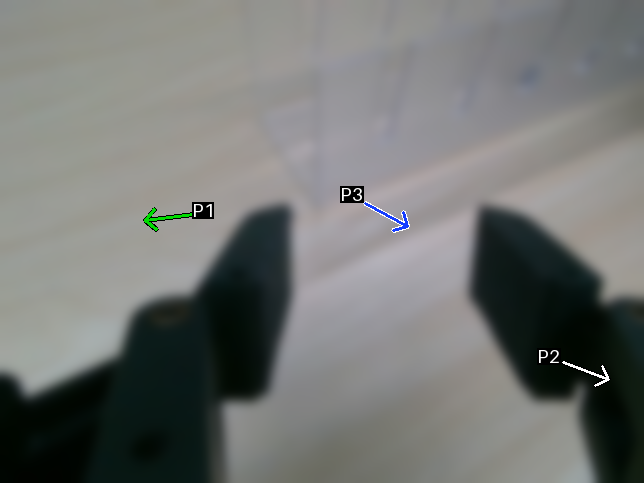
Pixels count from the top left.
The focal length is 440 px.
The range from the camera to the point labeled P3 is 18.6 centimeters.
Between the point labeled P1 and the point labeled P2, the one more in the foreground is the point labeled P2.
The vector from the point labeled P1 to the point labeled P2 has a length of 17.2 centimeters.
